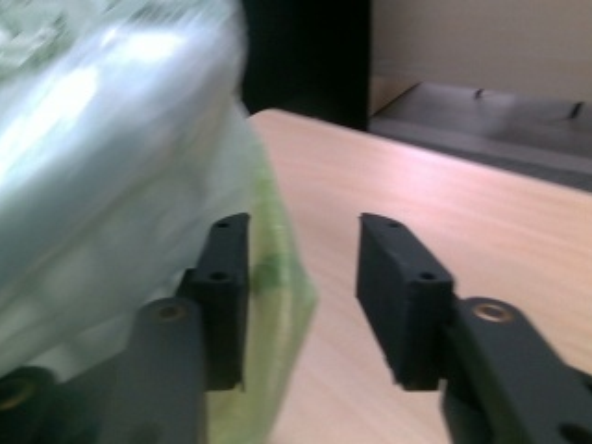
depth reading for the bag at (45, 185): 0.074 meters.
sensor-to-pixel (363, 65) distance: 1.403 meters.
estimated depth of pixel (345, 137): 0.564 meters.
